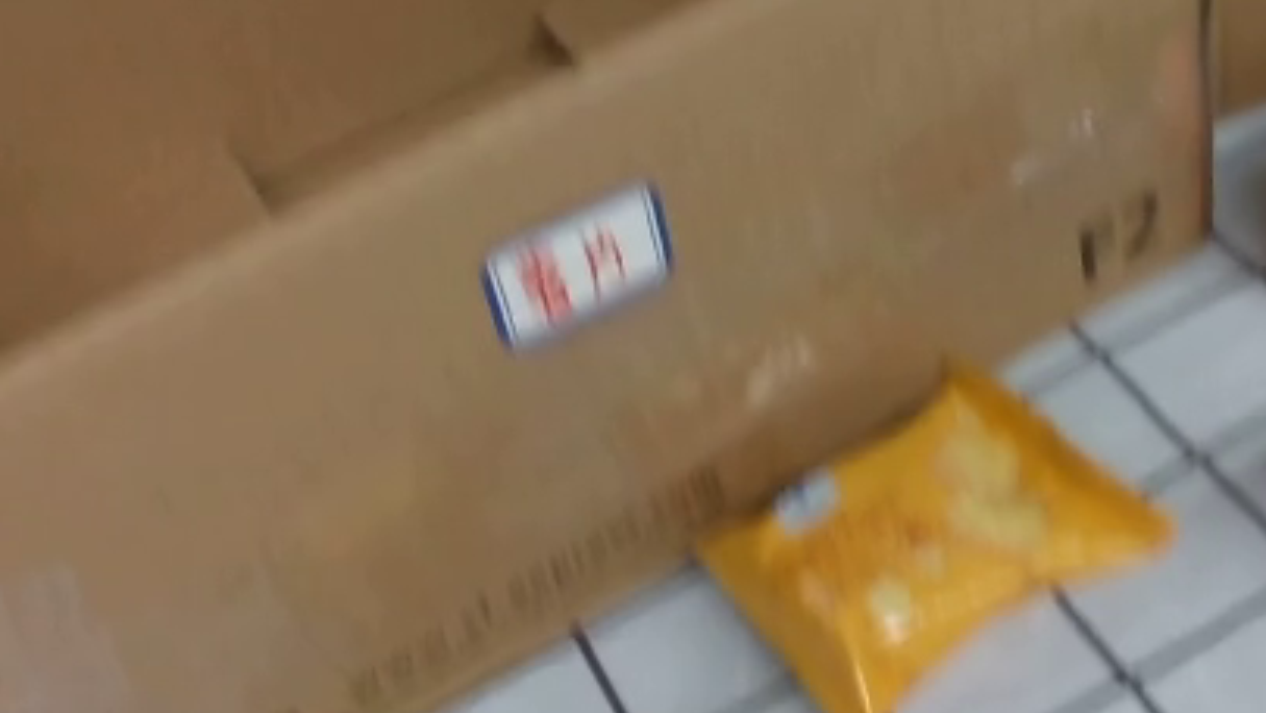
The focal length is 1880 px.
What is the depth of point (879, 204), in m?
0.40
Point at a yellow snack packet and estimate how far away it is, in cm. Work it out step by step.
Location: (970, 511)
Opposite edges: (780, 651), (1072, 447)
Size in pixels = sqrt((1072 - 780)**2 + (651 - 447)**2) = 356 px
Physical size ~ 7.8 cm
Distance from the camera = focal length * physical size / size in pixels = 1880 * 7.8 / 356 = 41.2 cm
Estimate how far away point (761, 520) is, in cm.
41.6
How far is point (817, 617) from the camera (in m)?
0.39
